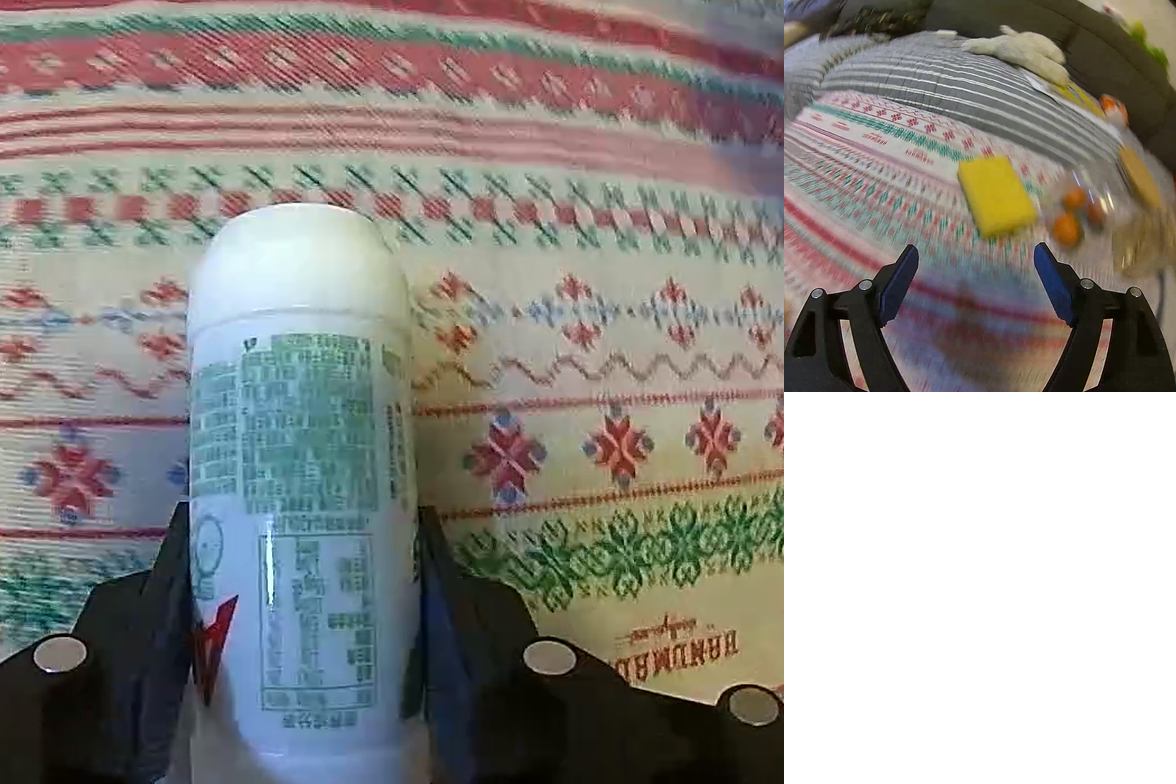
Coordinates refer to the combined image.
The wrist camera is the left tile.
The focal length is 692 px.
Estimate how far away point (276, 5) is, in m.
0.163
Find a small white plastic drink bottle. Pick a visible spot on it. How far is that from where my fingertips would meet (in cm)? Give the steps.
Where the fingertips would meet: pixel (309, 537), depth ≈ 13.1 cm
Small white plastic drink bottle: pixel (301, 480), depth ≈ 9.7 cm
Forward = object depth − fingertip depth = 9.7 − 13.1 = -3.4 cm
Right of the fingertips ≈ -0.1 cm
Down from the fingertips ≈ -1.7 cm
Total distance = √(forward² + right² + down²) = √((-3.4)² + (-0.1)² + (-1.7)²) = 3.8 cm
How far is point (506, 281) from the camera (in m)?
0.147
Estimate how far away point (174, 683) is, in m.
0.089
